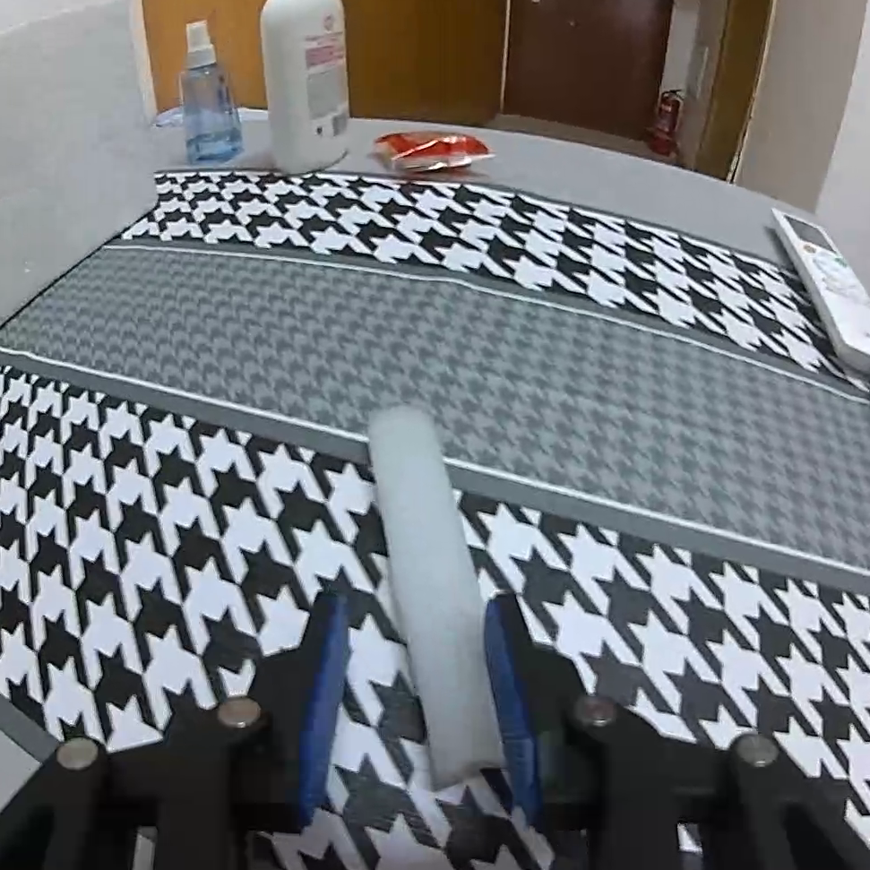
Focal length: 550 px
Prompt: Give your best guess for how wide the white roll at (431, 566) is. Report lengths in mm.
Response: 21 mm

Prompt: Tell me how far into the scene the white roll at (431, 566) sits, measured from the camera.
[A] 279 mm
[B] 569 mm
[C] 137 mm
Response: [C]

